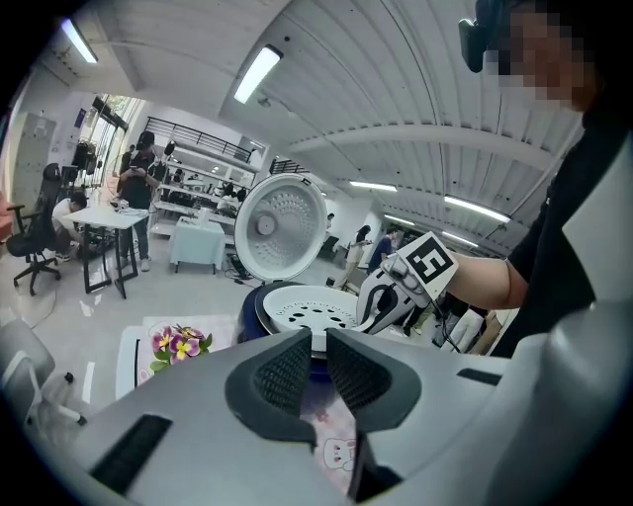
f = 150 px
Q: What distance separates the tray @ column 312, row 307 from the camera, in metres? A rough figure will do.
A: Roughly 0.30 metres.
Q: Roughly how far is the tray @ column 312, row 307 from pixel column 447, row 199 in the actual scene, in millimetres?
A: Just about 3220 millimetres.
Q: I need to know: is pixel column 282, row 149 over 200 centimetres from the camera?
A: Yep
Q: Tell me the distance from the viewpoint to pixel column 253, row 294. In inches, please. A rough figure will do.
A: Pixel column 253, row 294 sits about 12 inches away.
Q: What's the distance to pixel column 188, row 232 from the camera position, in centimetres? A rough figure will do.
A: Pixel column 188, row 232 sits about 149 centimetres away.
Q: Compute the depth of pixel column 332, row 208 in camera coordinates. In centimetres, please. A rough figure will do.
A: 505 centimetres.
